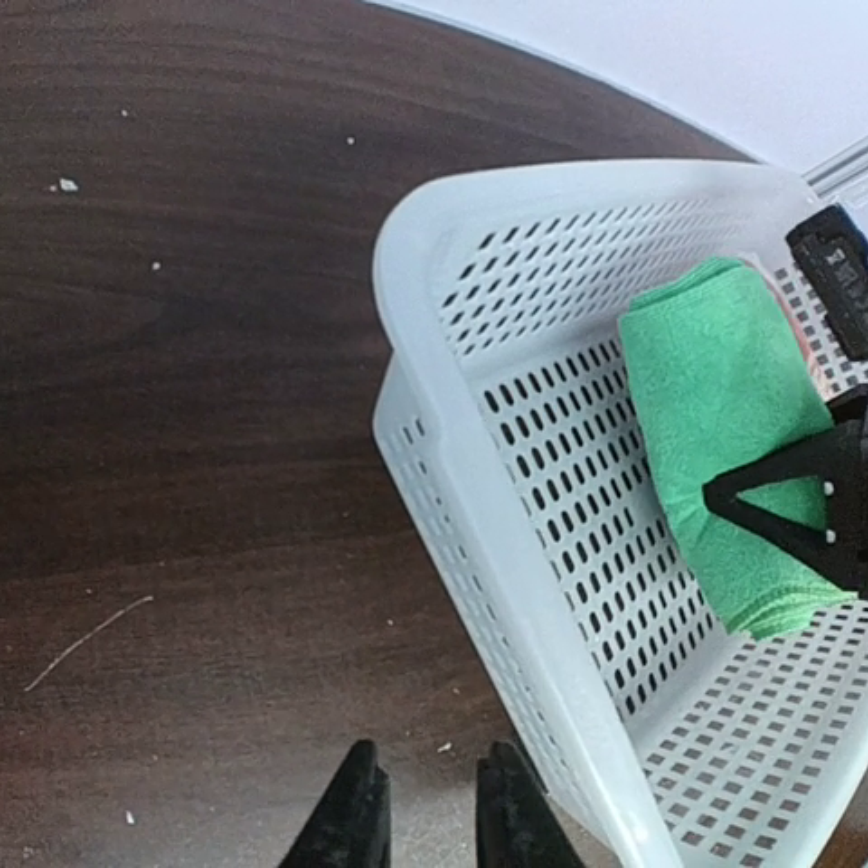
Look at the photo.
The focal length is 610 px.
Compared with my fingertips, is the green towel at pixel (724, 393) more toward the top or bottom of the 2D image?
top
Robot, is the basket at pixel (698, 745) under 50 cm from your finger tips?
yep
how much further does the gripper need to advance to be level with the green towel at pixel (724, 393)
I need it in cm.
about 15.8 cm
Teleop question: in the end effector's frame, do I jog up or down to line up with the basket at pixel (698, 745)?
down
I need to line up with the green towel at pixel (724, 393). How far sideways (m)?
0.120 m to the right
